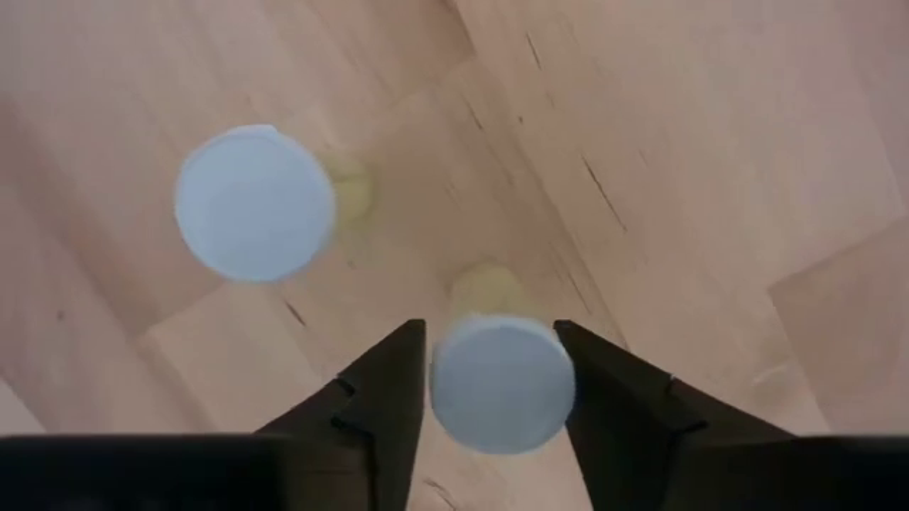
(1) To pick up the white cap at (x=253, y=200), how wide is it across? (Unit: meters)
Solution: About 0.026 meters, judging by the image.
